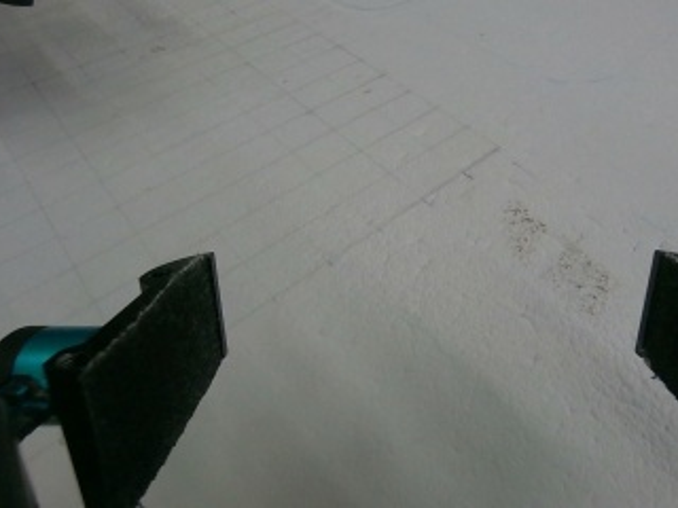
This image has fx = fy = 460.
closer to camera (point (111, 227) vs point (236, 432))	point (236, 432)
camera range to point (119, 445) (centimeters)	6.3
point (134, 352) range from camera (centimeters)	6.7
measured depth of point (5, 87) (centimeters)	25.8
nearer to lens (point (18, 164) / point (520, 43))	point (18, 164)
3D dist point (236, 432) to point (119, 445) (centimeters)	7.6
